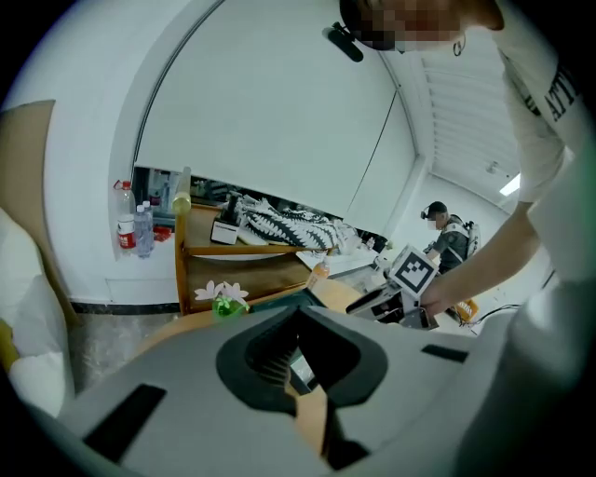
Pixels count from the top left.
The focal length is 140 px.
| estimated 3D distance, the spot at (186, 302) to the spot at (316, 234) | 18.9 in |
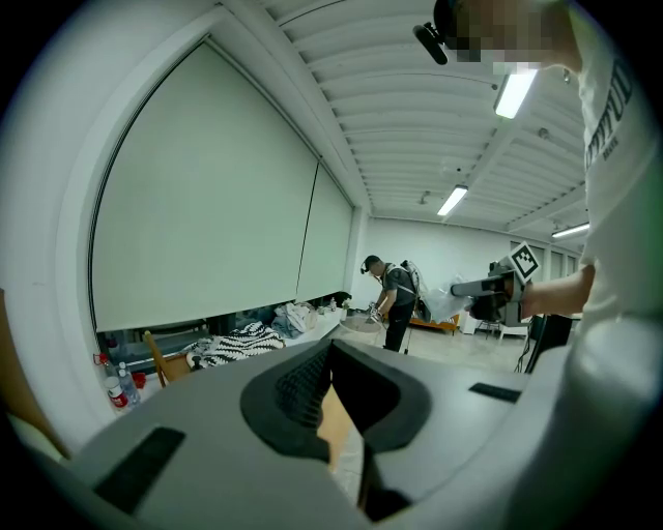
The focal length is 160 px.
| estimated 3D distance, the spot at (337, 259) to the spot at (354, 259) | 24.3 in |
